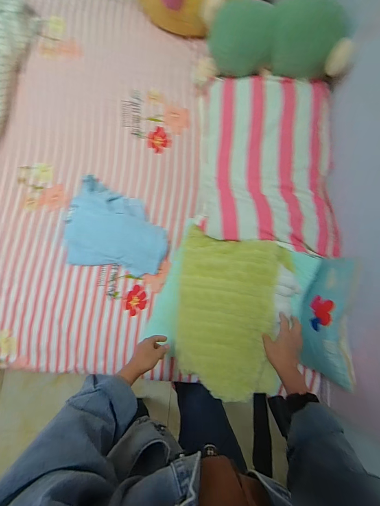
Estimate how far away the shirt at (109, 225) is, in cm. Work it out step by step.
Endpoints: (63, 235), (167, 235)
Physical size ≈ 35.4 cm
Size in pixels = 167 - 63 = 104 px
Focal length ≈ 250 px
Distance = focal length · physical size / size in pixels = 250 · 35.4 / 104 = 85.1 cm
